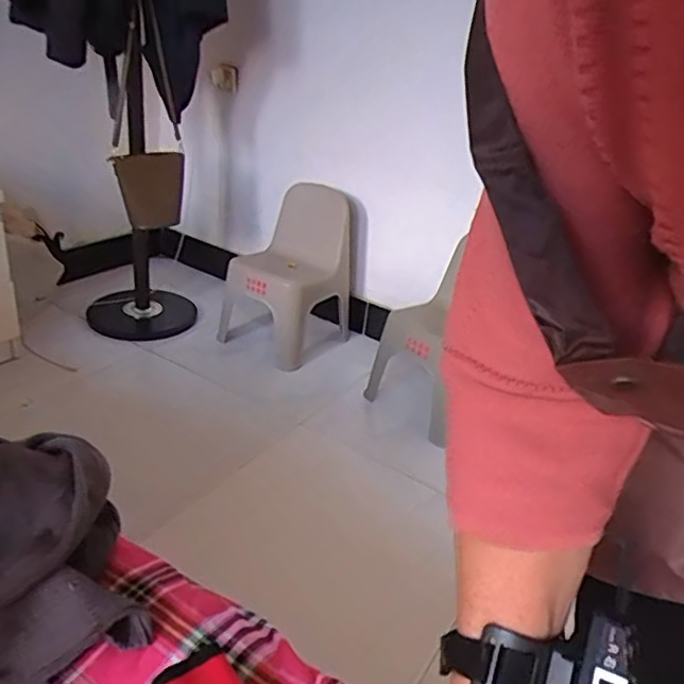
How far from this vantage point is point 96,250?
2.21 meters

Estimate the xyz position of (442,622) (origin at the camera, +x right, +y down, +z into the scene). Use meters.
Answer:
(0.249, 0.696, 1.524)

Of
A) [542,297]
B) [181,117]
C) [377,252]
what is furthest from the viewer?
[377,252]

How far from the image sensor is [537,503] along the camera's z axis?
1.097 feet

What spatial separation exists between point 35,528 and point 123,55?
1578 millimetres

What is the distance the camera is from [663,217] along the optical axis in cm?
23.1

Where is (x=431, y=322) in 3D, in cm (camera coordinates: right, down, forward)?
(24.9, -5.5, 171.1)

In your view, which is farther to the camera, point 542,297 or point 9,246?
point 9,246

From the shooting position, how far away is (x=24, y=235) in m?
1.74

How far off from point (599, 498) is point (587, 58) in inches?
9.26

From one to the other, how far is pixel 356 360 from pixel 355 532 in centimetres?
56.6

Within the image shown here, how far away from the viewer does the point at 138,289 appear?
2.11m

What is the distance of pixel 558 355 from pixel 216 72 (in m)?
2.08

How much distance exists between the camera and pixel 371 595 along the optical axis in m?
1.53

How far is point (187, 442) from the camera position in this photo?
1519 mm

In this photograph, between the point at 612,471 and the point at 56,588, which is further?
the point at 56,588

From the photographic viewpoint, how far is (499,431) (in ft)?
1.11

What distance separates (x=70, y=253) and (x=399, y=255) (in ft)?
3.67

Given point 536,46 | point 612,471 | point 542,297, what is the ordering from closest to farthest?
point 536,46, point 542,297, point 612,471

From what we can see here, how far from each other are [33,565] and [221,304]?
1581 millimetres

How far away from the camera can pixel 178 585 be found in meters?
0.60

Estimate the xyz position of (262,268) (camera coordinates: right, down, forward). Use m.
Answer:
(-0.239, -0.223, 1.859)

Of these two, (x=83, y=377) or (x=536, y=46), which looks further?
(x=83, y=377)
